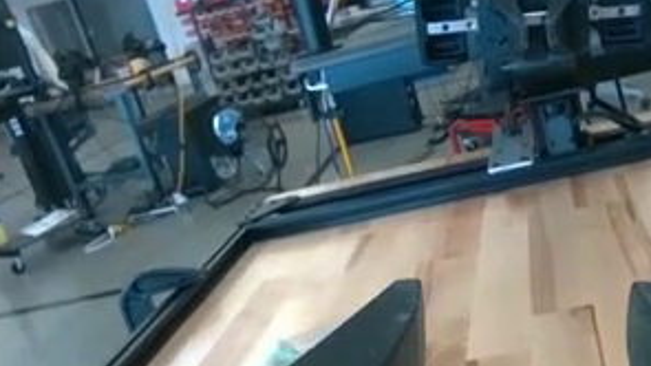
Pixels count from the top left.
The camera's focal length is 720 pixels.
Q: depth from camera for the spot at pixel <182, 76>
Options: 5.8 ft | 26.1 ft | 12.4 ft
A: 12.4 ft
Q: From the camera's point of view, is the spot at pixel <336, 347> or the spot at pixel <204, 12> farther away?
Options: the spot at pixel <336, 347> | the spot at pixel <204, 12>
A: the spot at pixel <204, 12>
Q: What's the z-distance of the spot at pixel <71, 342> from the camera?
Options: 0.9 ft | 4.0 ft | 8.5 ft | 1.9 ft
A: 8.5 ft
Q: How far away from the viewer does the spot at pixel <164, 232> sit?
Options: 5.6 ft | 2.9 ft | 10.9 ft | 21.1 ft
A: 10.9 ft
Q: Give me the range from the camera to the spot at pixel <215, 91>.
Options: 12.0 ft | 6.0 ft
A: 12.0 ft
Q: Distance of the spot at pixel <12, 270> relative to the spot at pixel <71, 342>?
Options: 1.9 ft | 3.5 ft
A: 3.5 ft
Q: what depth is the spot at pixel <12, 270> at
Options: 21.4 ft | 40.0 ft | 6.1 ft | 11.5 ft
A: 11.5 ft
